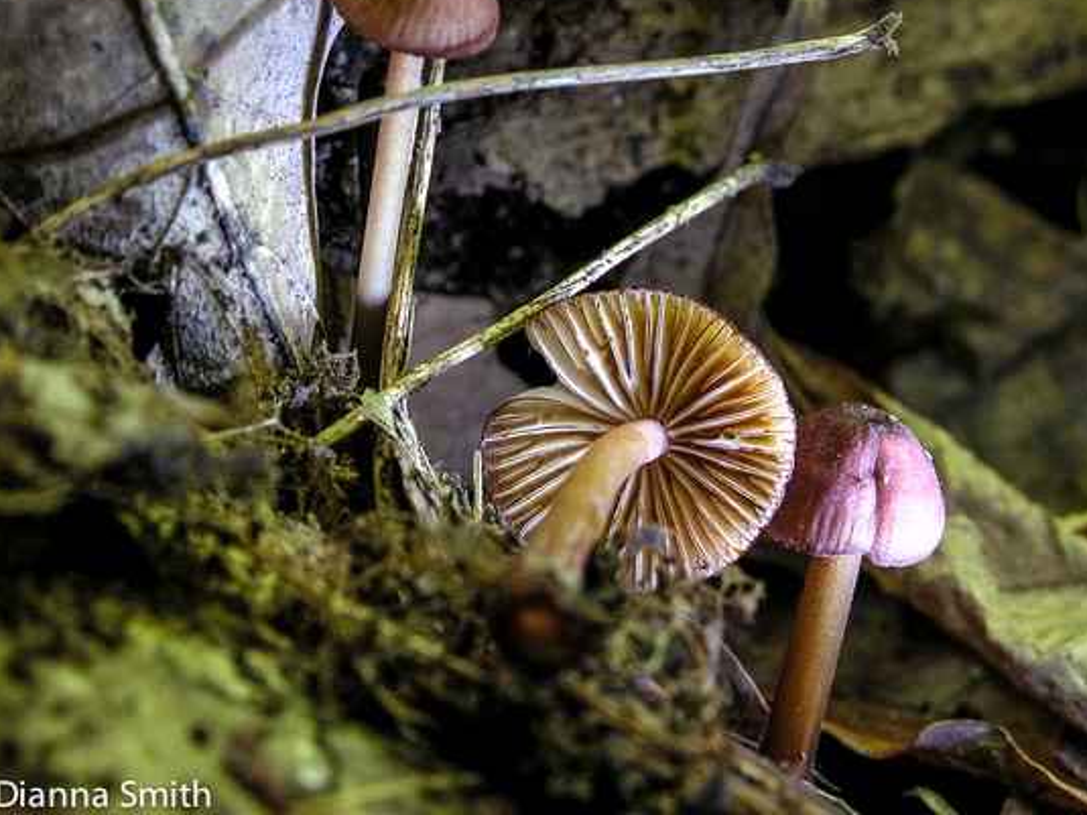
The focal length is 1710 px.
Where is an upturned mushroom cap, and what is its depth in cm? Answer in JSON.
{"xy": [661, 389], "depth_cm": 15.2}
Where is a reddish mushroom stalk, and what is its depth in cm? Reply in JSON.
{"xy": [838, 531], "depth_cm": 14.6}
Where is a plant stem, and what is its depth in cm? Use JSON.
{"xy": [492, 86], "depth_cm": 13.7}
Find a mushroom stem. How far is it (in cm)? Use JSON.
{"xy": [385, 220], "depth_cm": 15.3}
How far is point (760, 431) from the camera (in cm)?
14.3
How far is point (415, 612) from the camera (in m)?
0.13
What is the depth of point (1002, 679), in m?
0.17
